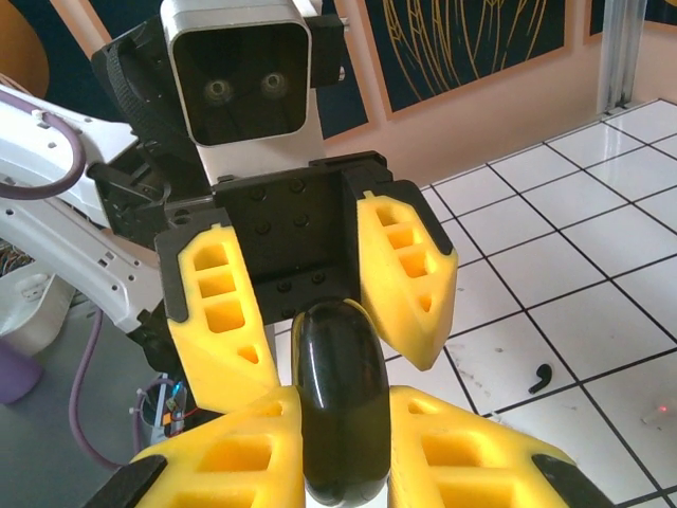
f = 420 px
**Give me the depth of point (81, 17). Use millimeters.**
549 mm

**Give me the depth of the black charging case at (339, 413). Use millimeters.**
80 mm

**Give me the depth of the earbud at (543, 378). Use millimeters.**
402 mm

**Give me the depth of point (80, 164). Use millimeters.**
261 mm

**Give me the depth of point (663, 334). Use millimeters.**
400 mm

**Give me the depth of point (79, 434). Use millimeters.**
378 mm

